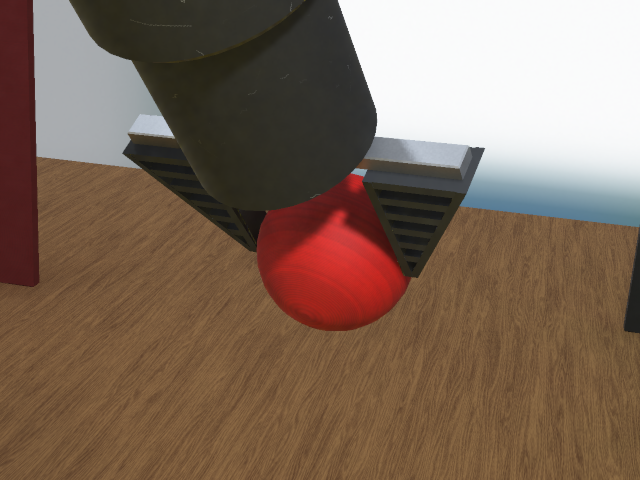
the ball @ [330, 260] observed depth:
34.8 cm
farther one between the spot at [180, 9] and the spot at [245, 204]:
The spot at [245, 204]
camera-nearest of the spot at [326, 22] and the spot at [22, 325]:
The spot at [326, 22]
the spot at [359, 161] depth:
31.6 cm
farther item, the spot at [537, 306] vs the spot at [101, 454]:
The spot at [537, 306]
